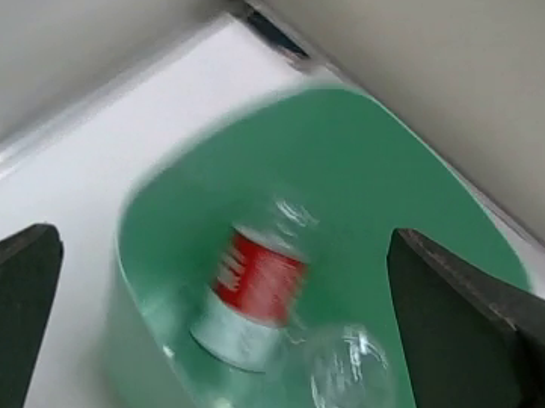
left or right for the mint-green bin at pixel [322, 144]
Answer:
Right.
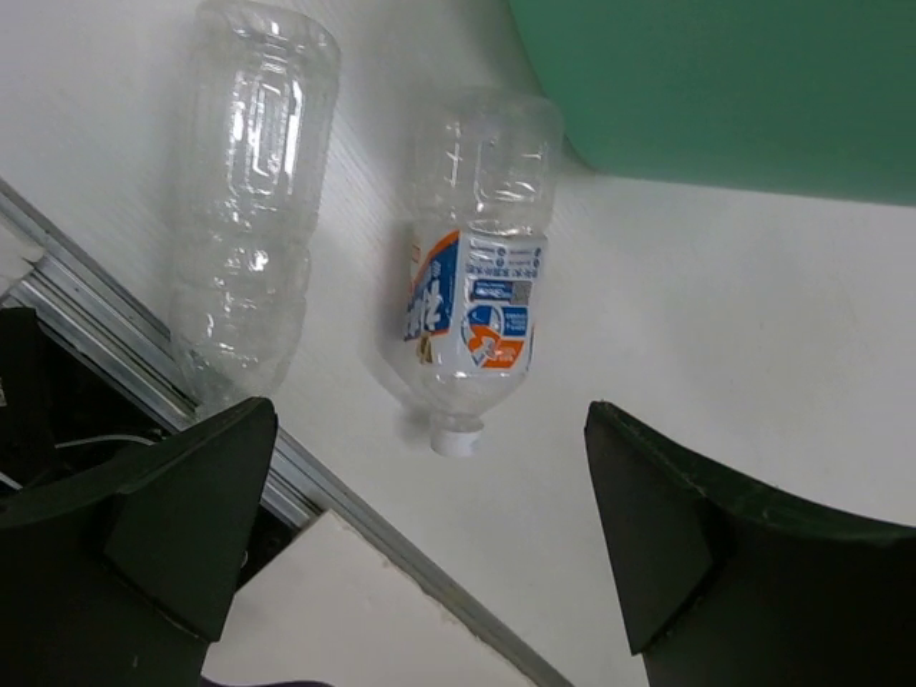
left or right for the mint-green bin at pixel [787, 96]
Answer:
Right.
